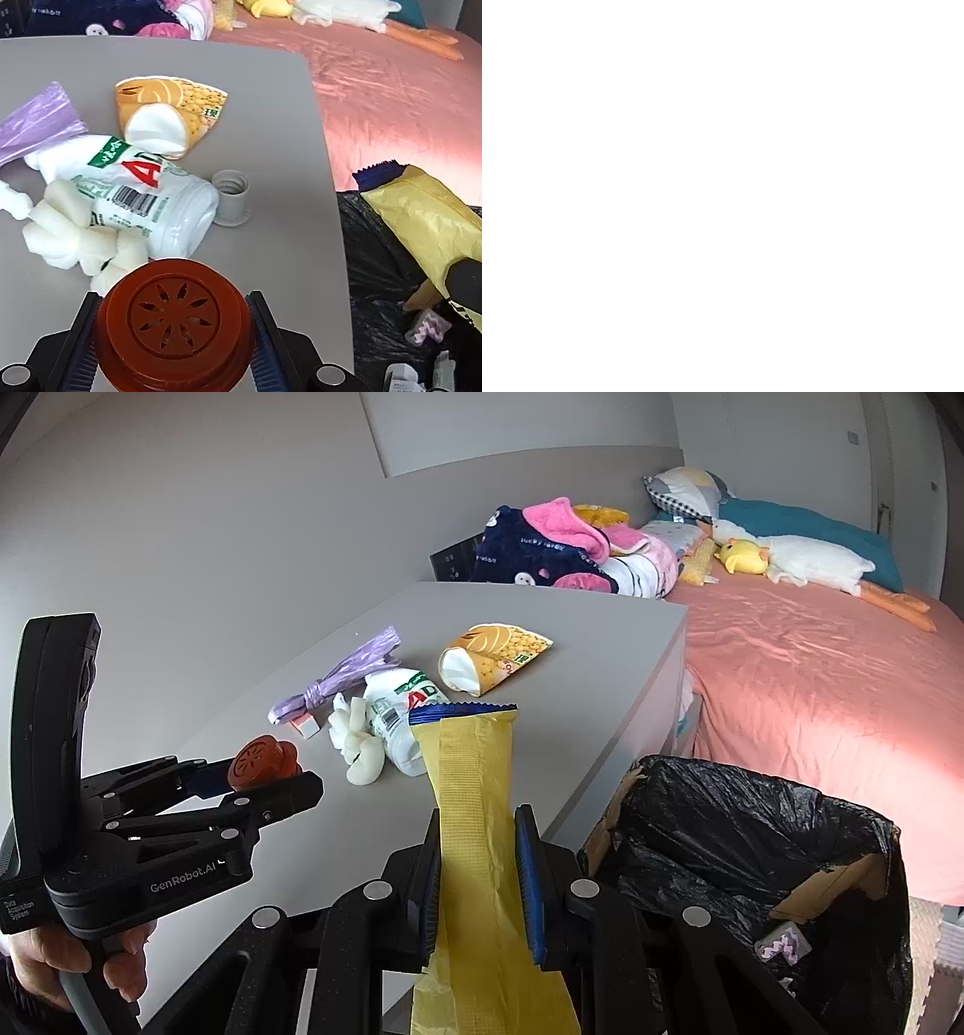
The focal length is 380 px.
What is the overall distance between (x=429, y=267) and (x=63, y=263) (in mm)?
179

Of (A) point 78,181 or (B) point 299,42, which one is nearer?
(A) point 78,181

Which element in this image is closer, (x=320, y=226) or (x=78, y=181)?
(x=78, y=181)

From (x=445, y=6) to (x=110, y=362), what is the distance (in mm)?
4724

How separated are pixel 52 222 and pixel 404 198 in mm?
165

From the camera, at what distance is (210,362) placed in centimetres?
8.2

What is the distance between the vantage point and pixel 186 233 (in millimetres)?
196

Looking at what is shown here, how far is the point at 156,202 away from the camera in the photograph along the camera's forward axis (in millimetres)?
198

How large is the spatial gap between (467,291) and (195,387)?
0.11m

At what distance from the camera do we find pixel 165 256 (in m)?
0.20

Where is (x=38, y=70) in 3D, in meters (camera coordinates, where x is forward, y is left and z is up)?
(0.370, 0.225, 0.149)

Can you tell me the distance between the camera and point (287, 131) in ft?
1.09

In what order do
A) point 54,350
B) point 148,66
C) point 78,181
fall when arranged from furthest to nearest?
point 148,66, point 78,181, point 54,350

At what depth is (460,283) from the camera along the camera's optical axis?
0.12 metres

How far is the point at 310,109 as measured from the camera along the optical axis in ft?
1.20

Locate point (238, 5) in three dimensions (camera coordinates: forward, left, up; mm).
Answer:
(1455, -19, 804)

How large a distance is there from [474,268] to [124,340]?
0.404 ft

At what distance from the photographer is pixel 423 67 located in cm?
131.1

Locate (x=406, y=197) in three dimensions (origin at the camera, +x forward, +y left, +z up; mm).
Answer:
(136, -64, 0)

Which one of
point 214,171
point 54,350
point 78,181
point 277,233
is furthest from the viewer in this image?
point 214,171

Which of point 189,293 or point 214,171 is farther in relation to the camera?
point 214,171

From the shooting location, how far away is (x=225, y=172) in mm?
242
